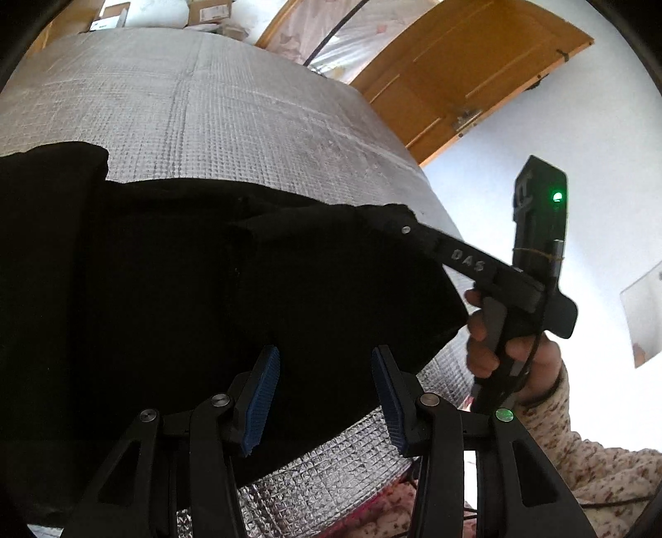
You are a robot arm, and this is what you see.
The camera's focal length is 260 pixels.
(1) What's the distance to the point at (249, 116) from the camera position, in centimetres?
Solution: The camera is 21.8 centimetres from the point at (249, 116).
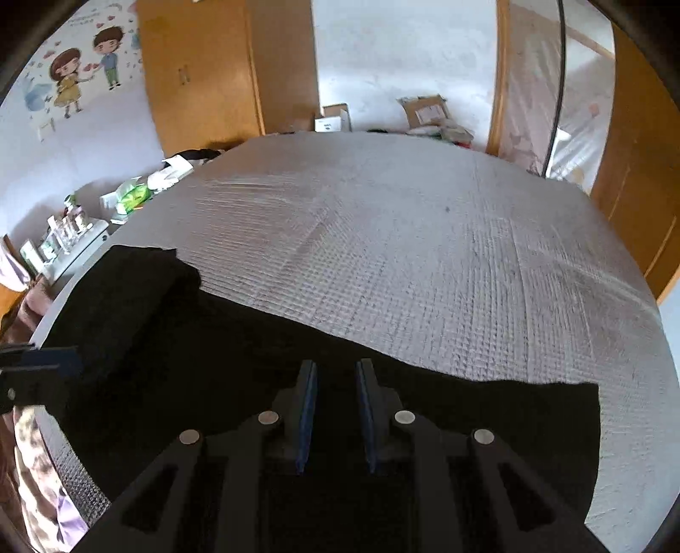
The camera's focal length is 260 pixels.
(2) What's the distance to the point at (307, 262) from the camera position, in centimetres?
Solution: The camera is 21.2 centimetres from the point at (307, 262).
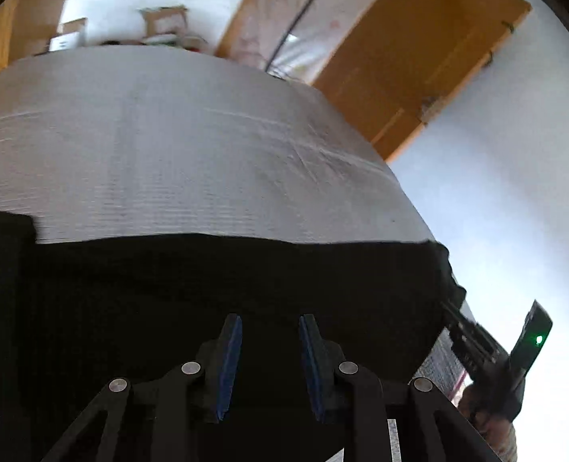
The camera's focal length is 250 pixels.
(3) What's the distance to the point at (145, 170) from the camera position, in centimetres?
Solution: The camera is 18.0 centimetres from the point at (145, 170).
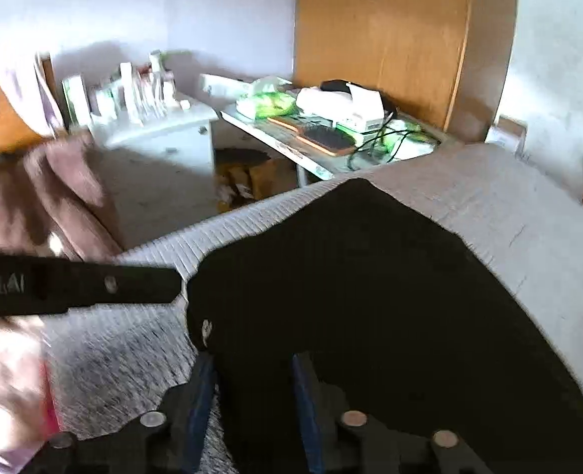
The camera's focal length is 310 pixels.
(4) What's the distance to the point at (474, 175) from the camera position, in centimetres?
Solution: The camera is 30.8 centimetres from the point at (474, 175).
